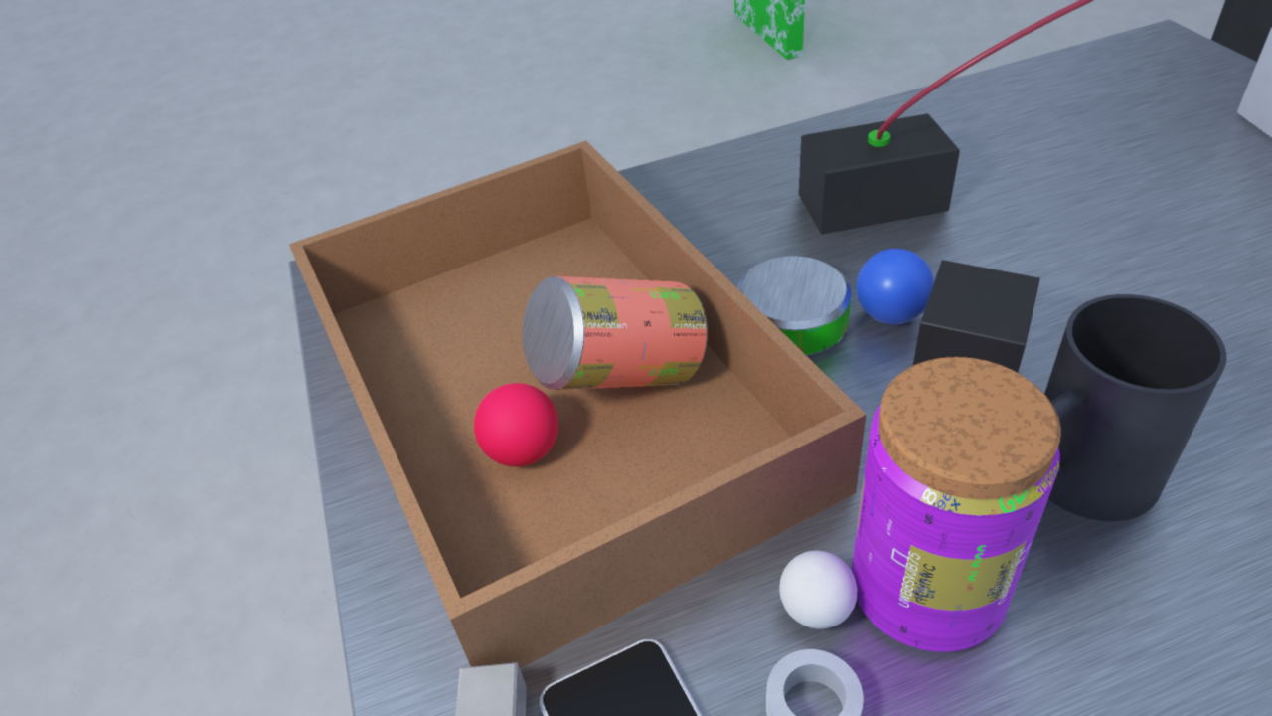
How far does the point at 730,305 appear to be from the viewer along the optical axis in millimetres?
625

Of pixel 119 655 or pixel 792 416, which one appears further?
pixel 119 655

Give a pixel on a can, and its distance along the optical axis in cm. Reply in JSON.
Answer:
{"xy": [801, 299], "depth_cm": 67.2}

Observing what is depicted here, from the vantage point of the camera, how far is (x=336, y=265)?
2.401 feet

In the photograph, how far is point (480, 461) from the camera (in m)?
0.63

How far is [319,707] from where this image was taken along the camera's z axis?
46.03 inches

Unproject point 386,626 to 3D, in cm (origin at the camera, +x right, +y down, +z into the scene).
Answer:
(-15.0, 16.0, 54.4)

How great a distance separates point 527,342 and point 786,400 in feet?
0.58

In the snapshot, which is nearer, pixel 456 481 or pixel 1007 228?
pixel 456 481

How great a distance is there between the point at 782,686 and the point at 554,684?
0.12m

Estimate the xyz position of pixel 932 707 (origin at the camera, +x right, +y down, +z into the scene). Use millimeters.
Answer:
(157, 185, 481)

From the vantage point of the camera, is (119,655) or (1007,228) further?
(119,655)

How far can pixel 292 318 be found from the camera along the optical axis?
1749mm

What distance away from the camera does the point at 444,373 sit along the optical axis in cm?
69.5

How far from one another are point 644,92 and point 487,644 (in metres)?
1.97

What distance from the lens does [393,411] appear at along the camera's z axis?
670 millimetres

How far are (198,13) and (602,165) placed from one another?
2733 millimetres

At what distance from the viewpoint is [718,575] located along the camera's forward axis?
550 mm
